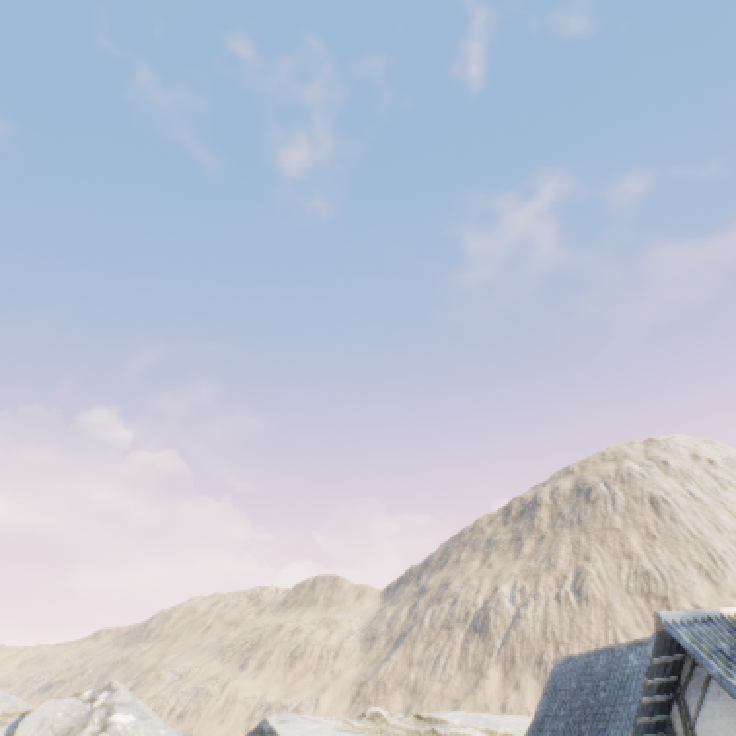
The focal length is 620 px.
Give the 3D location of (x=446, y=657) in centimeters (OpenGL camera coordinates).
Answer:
(1034, -3762, -7573)

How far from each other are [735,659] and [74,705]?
19512 mm

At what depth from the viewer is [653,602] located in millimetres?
67771

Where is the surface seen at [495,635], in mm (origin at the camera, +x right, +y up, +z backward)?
(16284, -34301, -74301)

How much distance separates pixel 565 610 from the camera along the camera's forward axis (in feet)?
238

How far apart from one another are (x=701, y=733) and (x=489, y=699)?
6112 cm

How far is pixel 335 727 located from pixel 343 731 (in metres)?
0.70

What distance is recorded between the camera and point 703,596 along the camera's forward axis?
215 feet

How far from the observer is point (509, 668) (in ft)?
222

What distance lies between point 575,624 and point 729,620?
2605 inches

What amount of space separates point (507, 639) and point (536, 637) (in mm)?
3784

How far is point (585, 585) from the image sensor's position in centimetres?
7488

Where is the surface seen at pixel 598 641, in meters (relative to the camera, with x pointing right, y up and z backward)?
(25.80, -30.88, -64.68)

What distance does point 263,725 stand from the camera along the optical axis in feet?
103

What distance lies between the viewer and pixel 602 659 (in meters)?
15.7

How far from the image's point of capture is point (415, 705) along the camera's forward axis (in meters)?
68.7

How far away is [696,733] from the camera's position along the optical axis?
10.6 m

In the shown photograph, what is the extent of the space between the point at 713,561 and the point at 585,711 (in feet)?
226
